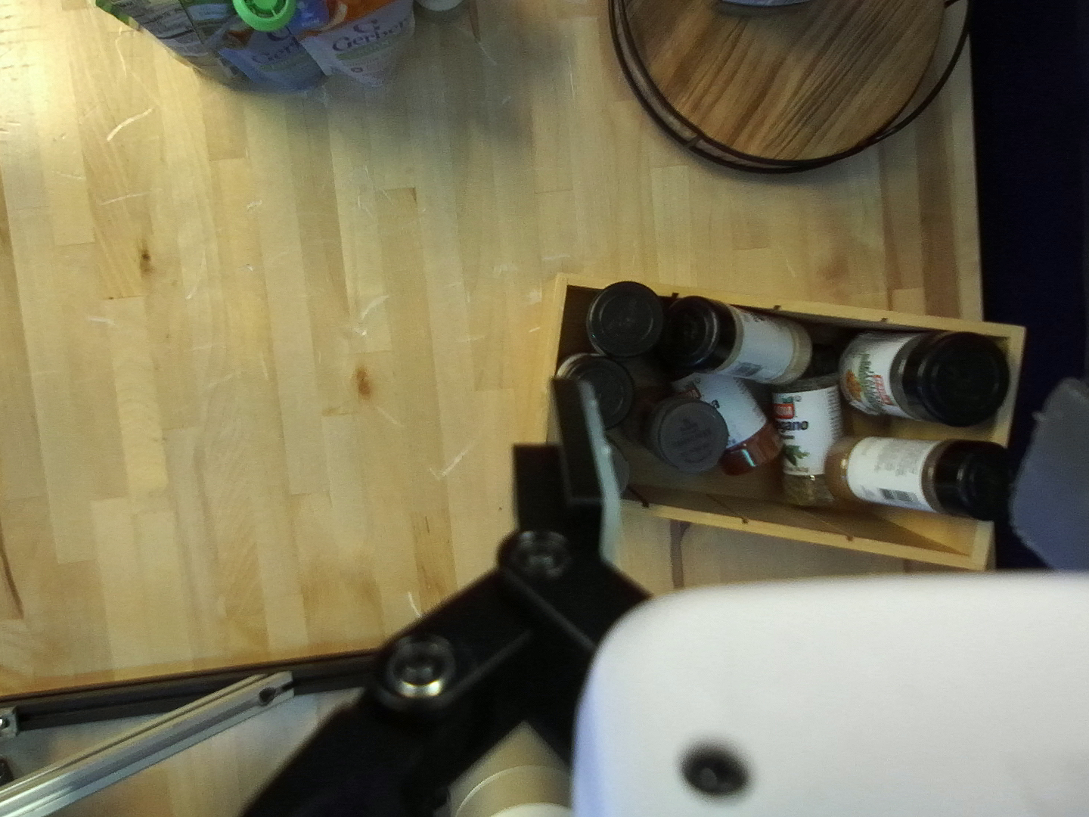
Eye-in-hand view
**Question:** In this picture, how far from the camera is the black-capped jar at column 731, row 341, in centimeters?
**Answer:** The black-capped jar at column 731, row 341 lies at roughly 47 cm from the camera.

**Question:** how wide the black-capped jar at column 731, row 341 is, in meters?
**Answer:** A grasp on the black-capped jar at column 731, row 341 requires a jaw opening of about 0.04 m.

